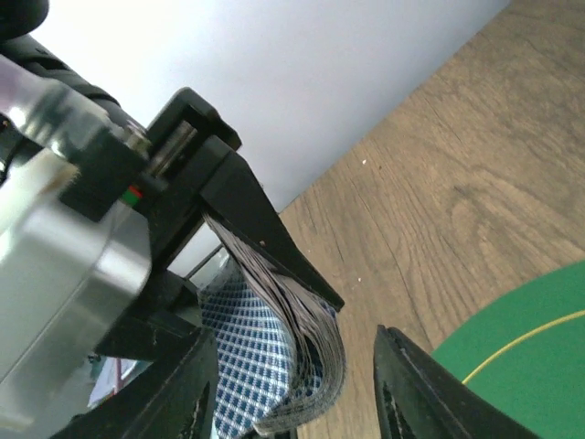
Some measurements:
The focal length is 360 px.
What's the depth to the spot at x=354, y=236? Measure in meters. 0.472 meters.
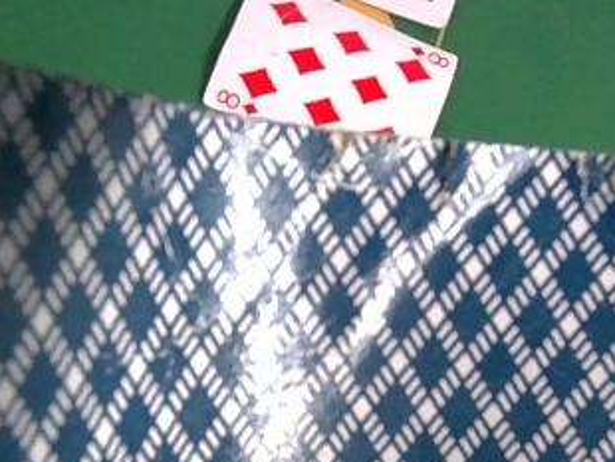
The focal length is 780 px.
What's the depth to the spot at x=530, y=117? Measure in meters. 0.317 meters.
